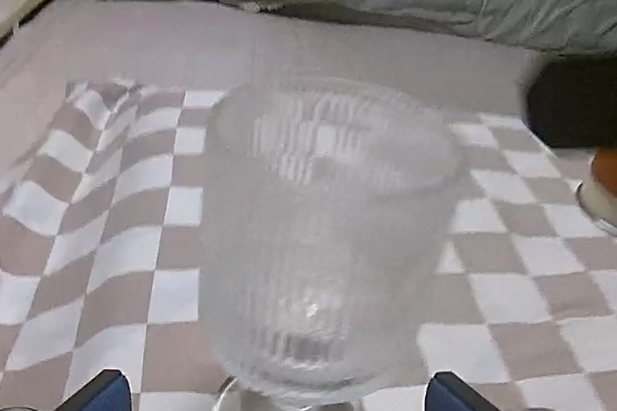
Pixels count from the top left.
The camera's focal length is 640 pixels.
How far is the checked cloth near (579, 321) from me, looking through this camera?
301 mm

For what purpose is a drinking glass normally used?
It is normally used for holding beverages to drink.

To pick up the ribbed cup near (327, 261), how wide is it across?
66 mm

How much distance separates the camera from the ribbed cup near (327, 261)?
158 mm

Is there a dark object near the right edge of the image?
Yes, there is.

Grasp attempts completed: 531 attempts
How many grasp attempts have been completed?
A total of 531 grasp attempts have been completed.

How long is the ribbed cup near (327, 261) in actual size?
98 mm

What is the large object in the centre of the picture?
It is a clear cup with a ribbed surface.

